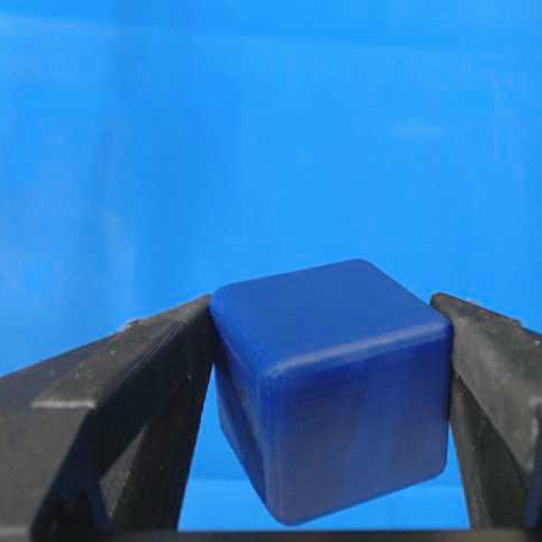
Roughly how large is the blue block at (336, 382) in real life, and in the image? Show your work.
True size: about 4.9 cm
Opposite edges: (314, 268), (361, 503)
Apparent size = sqrt((361 - 314)^2 + (503 - 268)^2) = 240 px
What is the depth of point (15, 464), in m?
0.078
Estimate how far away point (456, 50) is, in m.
0.482
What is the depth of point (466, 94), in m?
0.470
